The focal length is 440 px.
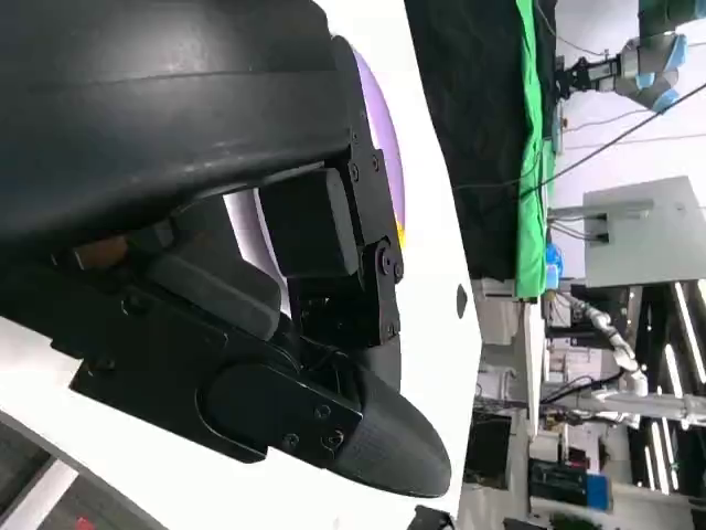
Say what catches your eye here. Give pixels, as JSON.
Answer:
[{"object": "plate", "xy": [387, 155]}]

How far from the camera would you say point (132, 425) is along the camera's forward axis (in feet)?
0.567
